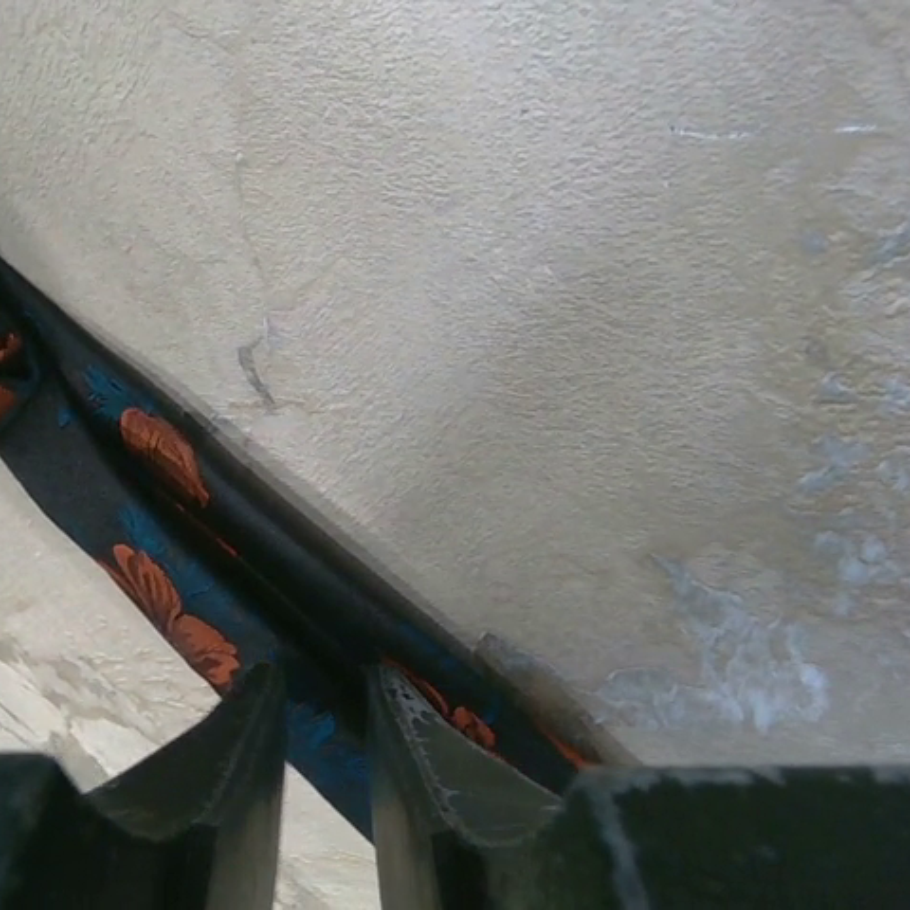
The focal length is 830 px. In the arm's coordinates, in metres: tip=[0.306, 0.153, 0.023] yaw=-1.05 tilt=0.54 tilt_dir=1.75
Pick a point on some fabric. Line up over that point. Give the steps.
Fabric: at (245, 582)
Spot straight below the gripper: (351, 629)
Error right in the picture: about -0.024 m
Error up in the picture: about 0.003 m
Picture right, in the arm's axes = (cos(yaw), sin(yaw)) = (cos(-1.05), sin(-1.05)) = (0.498, -0.867)
Picture up, in the arm's axes = (-sin(yaw), cos(yaw)) = (0.867, 0.498)
Move = error right * picture right + error up * picture up = -0.024 * (0.498, -0.867) + 0.003 * (0.867, 0.498) = (-0.009, 0.022) m
New position = tip + move = (0.306, 0.153) + (-0.009, 0.022) = (0.297, 0.175) m
Distance to move = sqrt((-0.009)^2 + 0.022^2) = 0.024 m
Lined up already (within 0.02 m)? 0.024 >= 0.02, so no
